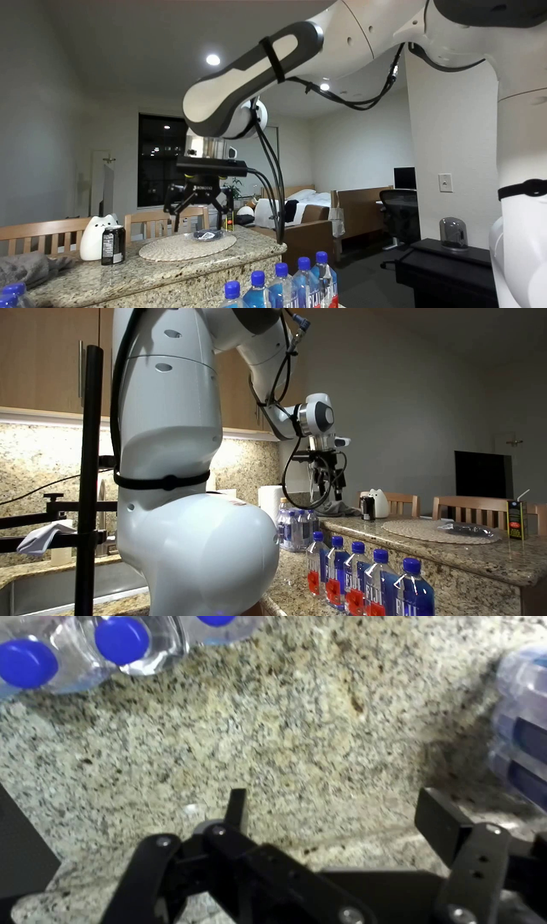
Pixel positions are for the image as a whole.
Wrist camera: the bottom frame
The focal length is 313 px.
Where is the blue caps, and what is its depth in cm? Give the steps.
Pixel: (27, 662)
Opposite edges: (29, 636), (29, 688)
Apparent span = 688 - 636 = 52 px
Actual span ≈ 3.2 cm
Depth = focal length · actual span / apparent span = 313 · 3.2 / 52 = 19.3 cm
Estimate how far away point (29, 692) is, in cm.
38.1
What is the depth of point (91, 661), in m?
0.238
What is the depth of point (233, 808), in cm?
13.4
